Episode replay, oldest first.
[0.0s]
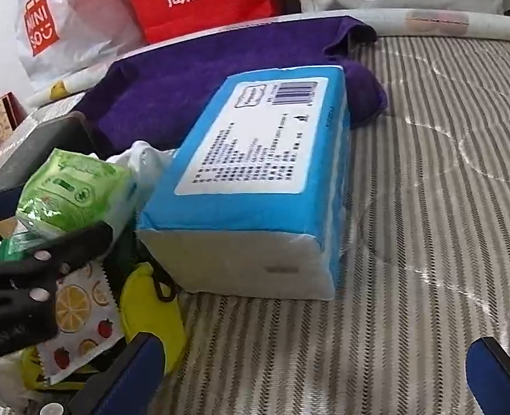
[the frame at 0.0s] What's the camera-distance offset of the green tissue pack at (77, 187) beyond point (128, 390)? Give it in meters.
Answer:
0.103
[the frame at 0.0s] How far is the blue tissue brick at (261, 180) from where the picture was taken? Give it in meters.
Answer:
0.163
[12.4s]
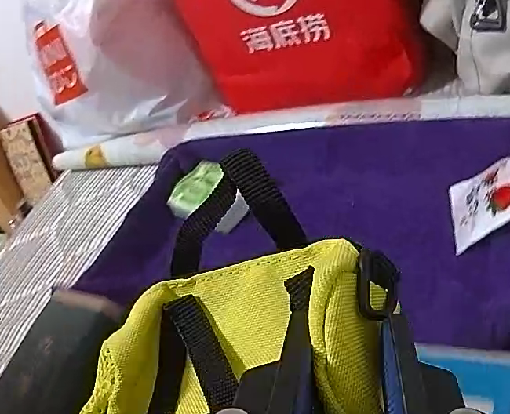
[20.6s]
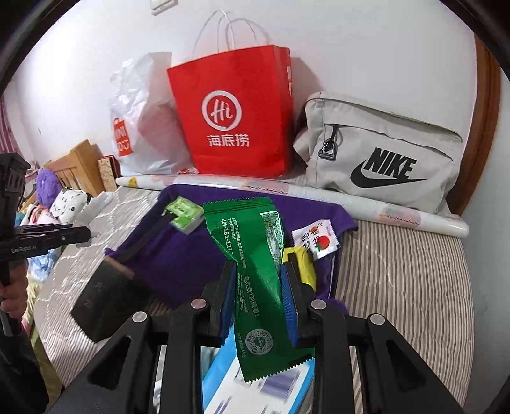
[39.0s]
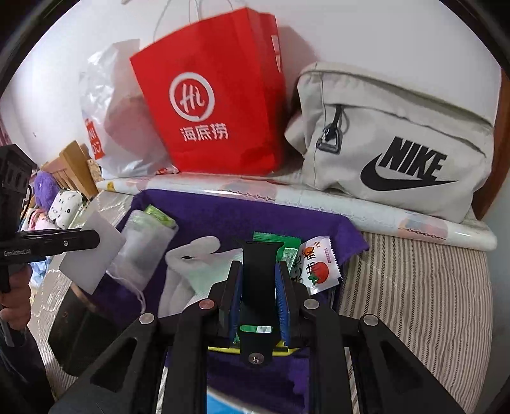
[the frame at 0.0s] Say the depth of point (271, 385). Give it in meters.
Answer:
0.155
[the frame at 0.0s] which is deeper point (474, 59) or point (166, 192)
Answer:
point (474, 59)
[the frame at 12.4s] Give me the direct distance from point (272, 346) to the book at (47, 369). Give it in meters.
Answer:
0.216
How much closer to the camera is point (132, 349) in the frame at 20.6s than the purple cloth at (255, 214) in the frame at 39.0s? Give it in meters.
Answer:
0.199
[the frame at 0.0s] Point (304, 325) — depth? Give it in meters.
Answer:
0.171
